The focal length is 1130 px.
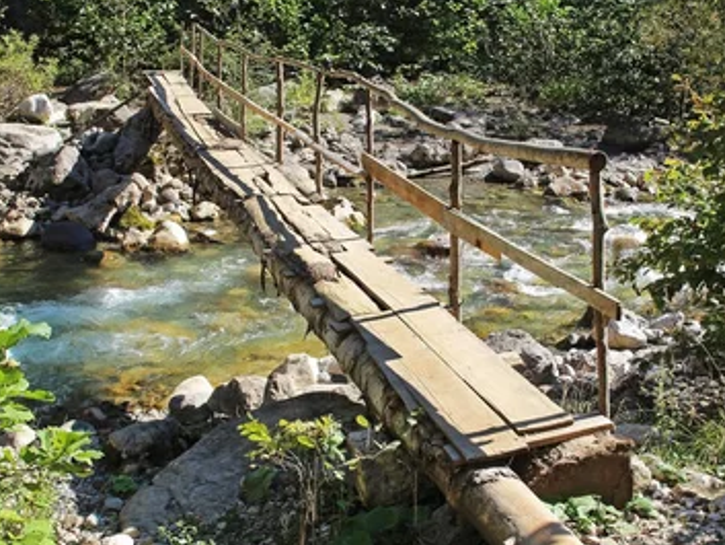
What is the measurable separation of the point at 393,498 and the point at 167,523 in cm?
141

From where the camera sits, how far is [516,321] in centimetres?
1012

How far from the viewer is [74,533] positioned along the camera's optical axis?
235 inches

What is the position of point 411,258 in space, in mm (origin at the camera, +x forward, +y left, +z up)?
(12312, -536, 154)

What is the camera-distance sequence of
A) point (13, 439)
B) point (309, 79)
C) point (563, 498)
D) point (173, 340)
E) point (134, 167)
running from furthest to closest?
point (309, 79)
point (134, 167)
point (173, 340)
point (13, 439)
point (563, 498)

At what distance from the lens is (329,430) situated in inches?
197

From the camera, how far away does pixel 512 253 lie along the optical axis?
18.7 feet

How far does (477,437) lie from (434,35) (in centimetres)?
1857

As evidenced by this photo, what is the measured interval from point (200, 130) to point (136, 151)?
2906 mm

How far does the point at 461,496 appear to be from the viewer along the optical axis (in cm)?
469

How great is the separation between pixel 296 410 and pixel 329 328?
0.57 m

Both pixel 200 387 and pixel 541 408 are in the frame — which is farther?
pixel 200 387

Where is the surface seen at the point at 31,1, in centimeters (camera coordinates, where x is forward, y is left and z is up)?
(2327, 667, 546)

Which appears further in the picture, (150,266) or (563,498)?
(150,266)

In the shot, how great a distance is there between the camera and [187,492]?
20.4 feet

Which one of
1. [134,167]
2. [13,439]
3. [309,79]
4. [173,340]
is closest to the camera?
[13,439]

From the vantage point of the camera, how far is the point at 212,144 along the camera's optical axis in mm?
11578

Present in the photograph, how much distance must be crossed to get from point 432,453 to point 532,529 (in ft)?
2.34

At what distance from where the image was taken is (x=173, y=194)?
1489cm

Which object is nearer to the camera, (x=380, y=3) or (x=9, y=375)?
(x=9, y=375)

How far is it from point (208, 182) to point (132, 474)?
388 cm

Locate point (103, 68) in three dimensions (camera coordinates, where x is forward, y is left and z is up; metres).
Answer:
(20.16, 4.54, 3.56)

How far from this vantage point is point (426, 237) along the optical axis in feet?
43.2
